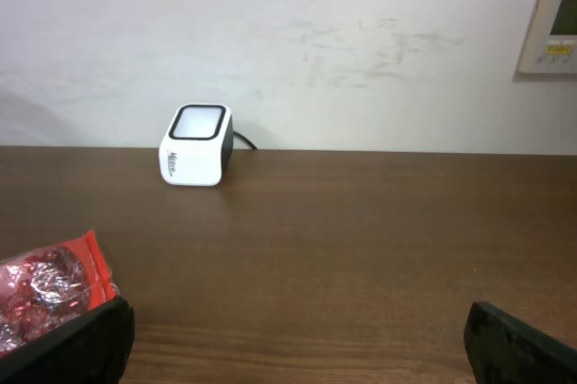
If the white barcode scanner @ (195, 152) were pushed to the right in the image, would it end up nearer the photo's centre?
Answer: Yes
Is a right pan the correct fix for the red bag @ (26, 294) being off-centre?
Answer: No
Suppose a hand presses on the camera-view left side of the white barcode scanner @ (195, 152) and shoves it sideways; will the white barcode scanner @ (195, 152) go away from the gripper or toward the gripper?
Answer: Toward the gripper
